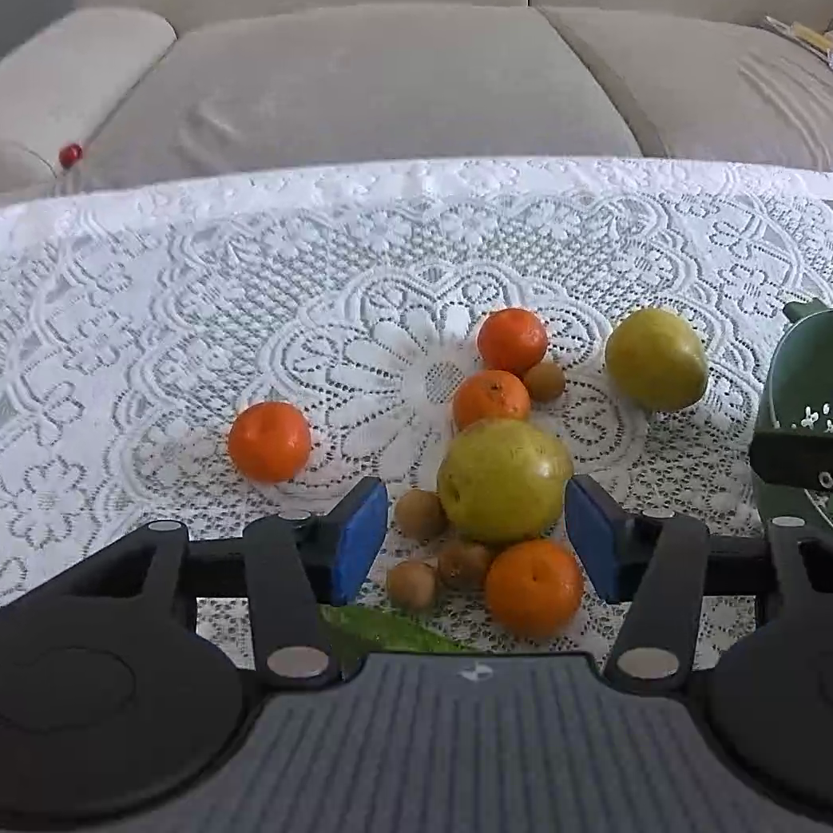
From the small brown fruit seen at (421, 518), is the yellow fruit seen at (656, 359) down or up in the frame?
Up
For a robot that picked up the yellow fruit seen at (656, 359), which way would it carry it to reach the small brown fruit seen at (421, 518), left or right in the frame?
Left
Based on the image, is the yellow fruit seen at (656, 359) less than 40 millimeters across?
No
